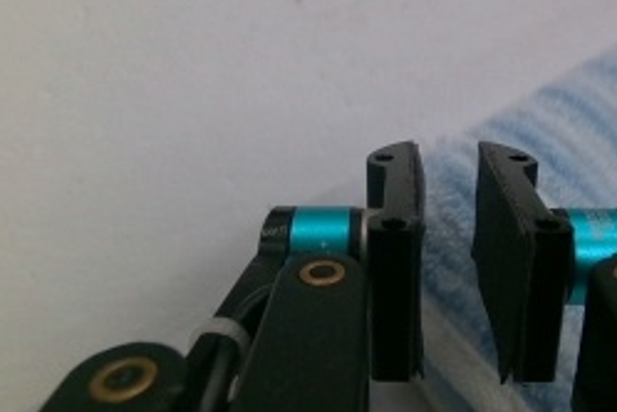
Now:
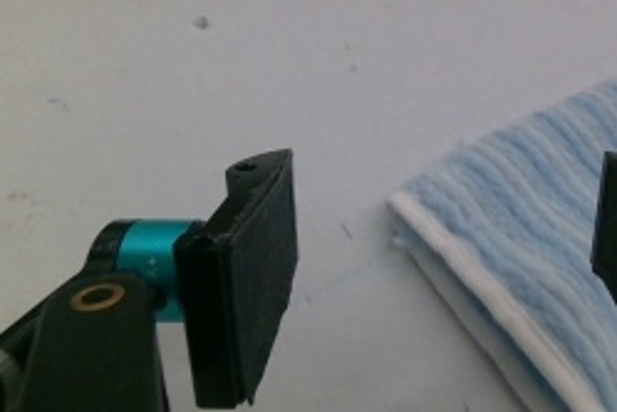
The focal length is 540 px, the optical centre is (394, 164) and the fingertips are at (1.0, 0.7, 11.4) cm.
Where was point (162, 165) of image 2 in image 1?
[26, 127]
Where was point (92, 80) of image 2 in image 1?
out of view
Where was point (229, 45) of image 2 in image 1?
out of view
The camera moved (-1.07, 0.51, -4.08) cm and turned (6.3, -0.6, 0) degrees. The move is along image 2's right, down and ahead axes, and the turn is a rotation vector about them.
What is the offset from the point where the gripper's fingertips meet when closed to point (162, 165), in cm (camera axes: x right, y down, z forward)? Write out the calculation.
Match in image 1: (26, 127)
Lens distortion: small
Without the rotation = (26, 127) rotated by (-6.3, 0.6, 0) degrees = (35, 186)
Disparity in x = 35 − 162 = -127 px
Pixels from centre = 35 − 394 = -359 px
Depth = (focal length × move right − pixels from centre × move ahead) / disparity = (540 × (-1.07) − (-359) × (-4.08)) / (-127) = (-577.8 − 1464.72) / (-127) = -2042.52 / (-127) = 16.1 cm
Right of the camera = (x − centre x) × depth / focal length = (162 − 394) × 16.1 / 540 = -6.9 cm
Down from the camera = (y − centre y) × depth / focal length = (165 − 164) × 16.1 / 540 = 0.0 cm
Offset = (right, down, depth) − fingertips = (-6.9, 0.0, 16.1) − (1.0, 0.7, 11.4) = (-7.9, -0.7, 4.7) cm
If I closed now, would that point be between the fingertips? no
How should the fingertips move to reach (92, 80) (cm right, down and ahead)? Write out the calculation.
Match in image 1: out of view, so can't triangulate
Estimated depth ≈ 17.2 cm
Right of the camera = (x − centre x) × depth / focal length = (92 − 394) × 17.2 / 540 = -9.6 cm
Down from the camera = (y − centre y) × depth / focal length = (80 − 164) × 17.2 / 540 = -2.7 cm
Offset = (right, down, depth) − fingertips = (-9.6, -2.7, 17.2) − (1.0, 0.7, 11.4) = (-10.6, -3.4, 5.8) cm
If I closed now, would that point be between the fingertips? no
